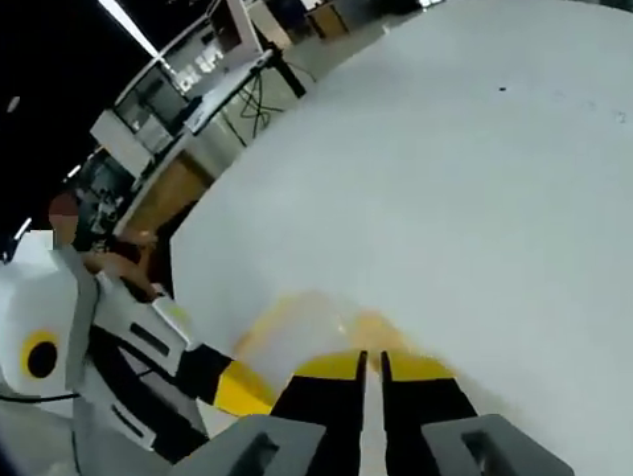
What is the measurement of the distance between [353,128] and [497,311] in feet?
1.168

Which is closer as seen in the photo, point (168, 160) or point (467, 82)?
point (467, 82)

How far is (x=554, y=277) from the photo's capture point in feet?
0.499

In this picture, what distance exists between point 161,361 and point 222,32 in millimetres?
874

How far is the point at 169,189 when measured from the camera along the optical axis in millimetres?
1759

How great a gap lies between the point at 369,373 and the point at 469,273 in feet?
0.384

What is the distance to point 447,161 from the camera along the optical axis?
0.276 metres

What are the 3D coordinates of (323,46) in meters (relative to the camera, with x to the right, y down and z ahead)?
(-0.030, -3.346, 4.109)

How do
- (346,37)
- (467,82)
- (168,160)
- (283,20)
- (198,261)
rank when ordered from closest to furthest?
(467,82) → (198,261) → (168,160) → (346,37) → (283,20)

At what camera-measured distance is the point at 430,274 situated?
22.3 centimetres

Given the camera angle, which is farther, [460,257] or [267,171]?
[267,171]

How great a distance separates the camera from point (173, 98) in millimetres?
4510

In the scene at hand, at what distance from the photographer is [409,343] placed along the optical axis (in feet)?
0.663

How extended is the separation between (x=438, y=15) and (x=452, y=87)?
1.775 feet

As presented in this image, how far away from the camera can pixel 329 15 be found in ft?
12.916

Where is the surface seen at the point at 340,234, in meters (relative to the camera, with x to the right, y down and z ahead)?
(0.027, -0.004, 0.312)

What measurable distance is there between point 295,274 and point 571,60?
1.735 ft

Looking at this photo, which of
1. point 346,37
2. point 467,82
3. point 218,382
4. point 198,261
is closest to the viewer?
point 218,382

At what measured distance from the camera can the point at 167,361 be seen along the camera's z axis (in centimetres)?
11.6

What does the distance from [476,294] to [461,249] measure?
0.044 metres

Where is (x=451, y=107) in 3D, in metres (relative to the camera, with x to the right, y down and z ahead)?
(0.179, -0.181, 0.322)

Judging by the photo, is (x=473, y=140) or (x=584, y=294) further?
(x=473, y=140)

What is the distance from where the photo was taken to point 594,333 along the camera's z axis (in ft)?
0.366
